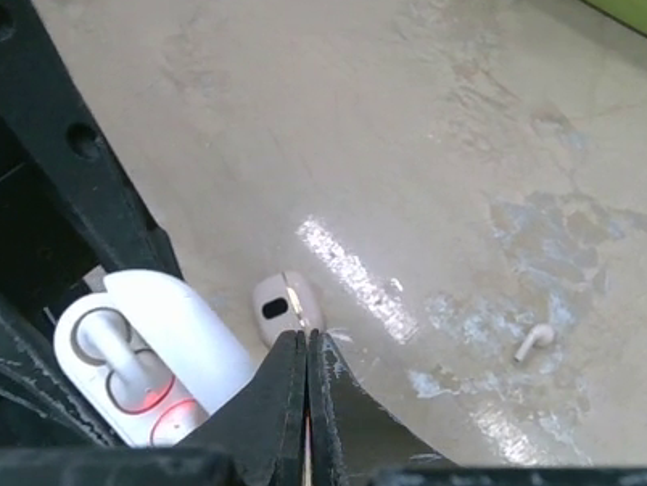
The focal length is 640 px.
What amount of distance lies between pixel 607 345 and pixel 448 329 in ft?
0.333

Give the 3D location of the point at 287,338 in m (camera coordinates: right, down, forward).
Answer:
(-0.008, 0.021, 0.136)

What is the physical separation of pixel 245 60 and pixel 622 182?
318mm

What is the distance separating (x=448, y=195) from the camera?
46.8 centimetres

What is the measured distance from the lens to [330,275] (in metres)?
0.458

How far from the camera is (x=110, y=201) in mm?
161

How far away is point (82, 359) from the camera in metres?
0.150

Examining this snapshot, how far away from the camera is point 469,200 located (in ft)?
1.521

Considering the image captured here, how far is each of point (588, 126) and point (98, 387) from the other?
42.6cm

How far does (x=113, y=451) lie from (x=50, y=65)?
0.463 ft

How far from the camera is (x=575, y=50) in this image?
0.501 metres

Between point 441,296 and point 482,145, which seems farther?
point 482,145

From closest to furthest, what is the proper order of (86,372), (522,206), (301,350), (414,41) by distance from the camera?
(301,350) < (86,372) < (522,206) < (414,41)

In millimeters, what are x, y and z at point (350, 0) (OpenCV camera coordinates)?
(23, -211, 560)

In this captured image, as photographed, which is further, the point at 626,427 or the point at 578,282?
the point at 578,282

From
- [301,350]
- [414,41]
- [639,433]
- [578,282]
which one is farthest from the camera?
[414,41]

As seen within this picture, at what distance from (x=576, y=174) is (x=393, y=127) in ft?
0.459

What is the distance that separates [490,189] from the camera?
46.4cm

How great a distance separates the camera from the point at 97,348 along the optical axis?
150 millimetres

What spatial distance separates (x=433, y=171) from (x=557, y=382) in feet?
0.574

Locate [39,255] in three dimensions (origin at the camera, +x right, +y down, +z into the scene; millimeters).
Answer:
(-89, 4, 196)

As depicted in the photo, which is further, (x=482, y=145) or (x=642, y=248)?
(x=482, y=145)

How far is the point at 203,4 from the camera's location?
1.929 feet
